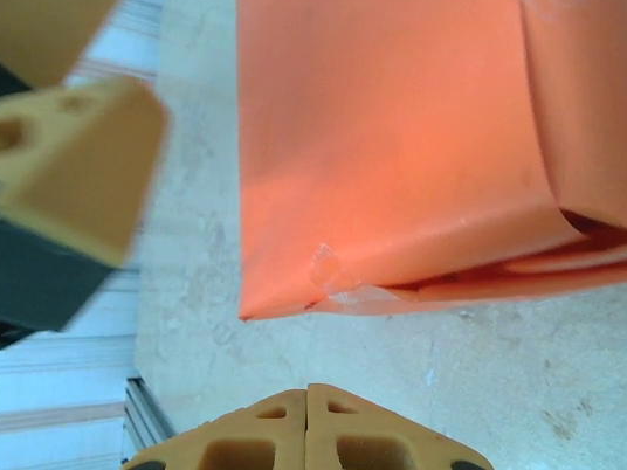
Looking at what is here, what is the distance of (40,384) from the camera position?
66.8 centimetres

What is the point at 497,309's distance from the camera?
175mm

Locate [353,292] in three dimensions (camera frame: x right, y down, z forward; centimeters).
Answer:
(1.2, 1.7, 13.6)

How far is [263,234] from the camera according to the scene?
175 millimetres

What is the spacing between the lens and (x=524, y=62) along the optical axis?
89 mm

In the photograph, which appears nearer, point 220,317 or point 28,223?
point 28,223

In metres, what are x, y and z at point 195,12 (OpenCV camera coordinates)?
(-0.136, -0.258, 0.533)

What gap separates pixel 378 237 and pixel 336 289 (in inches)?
1.04

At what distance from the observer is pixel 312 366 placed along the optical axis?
10.94 inches

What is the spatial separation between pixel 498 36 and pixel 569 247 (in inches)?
1.78

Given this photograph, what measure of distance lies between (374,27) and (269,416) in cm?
10.5

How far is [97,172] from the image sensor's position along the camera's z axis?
93mm

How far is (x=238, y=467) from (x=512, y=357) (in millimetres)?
127

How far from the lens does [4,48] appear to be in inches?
5.79

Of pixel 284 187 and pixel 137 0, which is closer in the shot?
pixel 284 187

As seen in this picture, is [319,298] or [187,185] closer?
[319,298]

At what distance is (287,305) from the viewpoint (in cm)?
16.5
